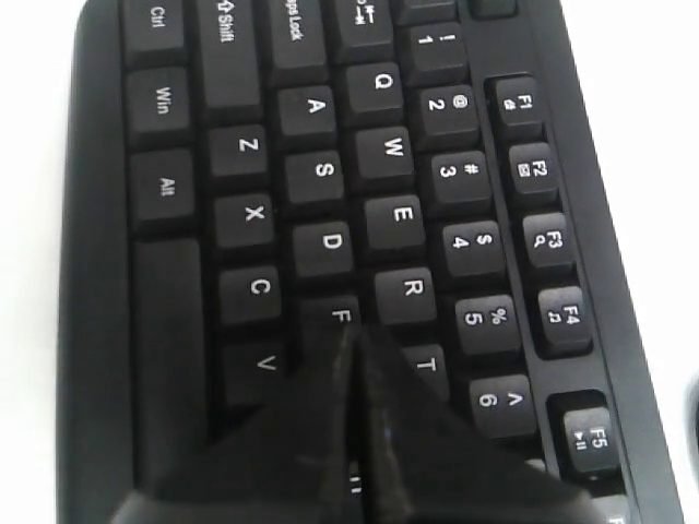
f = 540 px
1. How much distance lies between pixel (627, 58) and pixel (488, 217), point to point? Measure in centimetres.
8.3
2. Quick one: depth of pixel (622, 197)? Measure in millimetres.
165
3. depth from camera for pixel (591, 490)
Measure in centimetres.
12.4
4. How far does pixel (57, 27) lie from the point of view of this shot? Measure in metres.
0.167
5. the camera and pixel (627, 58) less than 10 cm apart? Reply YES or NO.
NO
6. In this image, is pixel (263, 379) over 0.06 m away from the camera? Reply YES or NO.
YES
